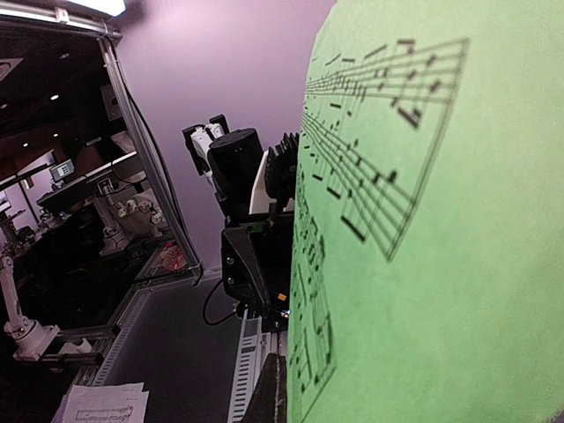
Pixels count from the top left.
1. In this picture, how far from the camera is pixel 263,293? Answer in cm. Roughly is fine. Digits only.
21
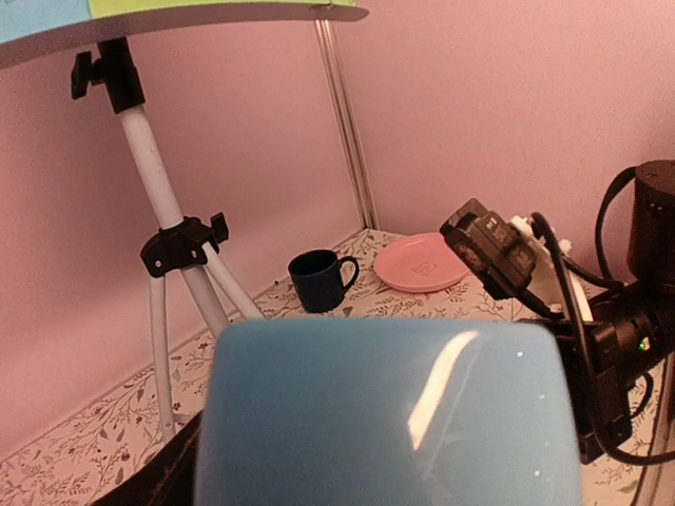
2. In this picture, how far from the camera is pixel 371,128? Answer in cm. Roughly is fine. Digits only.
82
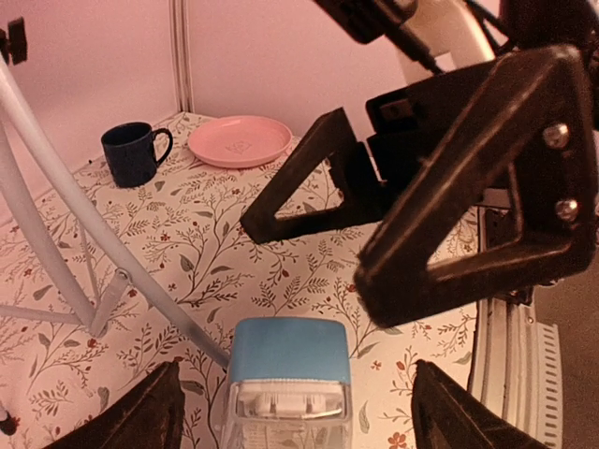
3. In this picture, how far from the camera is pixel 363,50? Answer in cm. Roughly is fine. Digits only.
54
